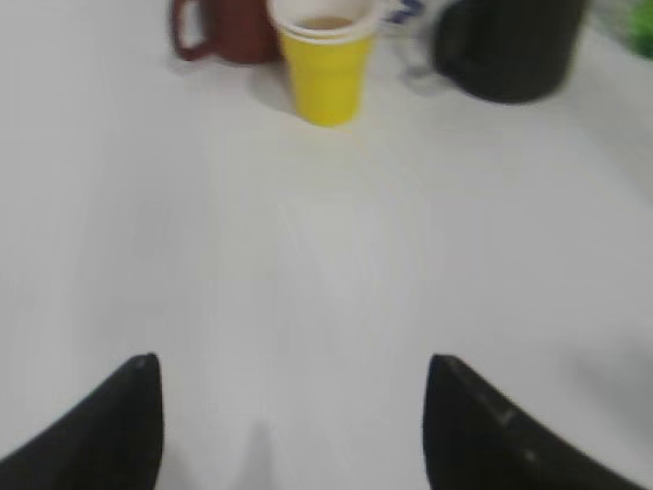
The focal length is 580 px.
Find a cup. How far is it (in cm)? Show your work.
Position in the image: (505, 38)
Edges: (435, 41), (574, 41)
Size in the image = 574 - 435 = 139 px
Actual size ≈ 9.1 cm
Depth = focal length × actual size / size in the image = 580 × 9.1 / 139 = 38.0 cm
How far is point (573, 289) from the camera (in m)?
0.323
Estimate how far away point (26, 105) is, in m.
0.460
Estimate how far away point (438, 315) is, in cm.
31.8
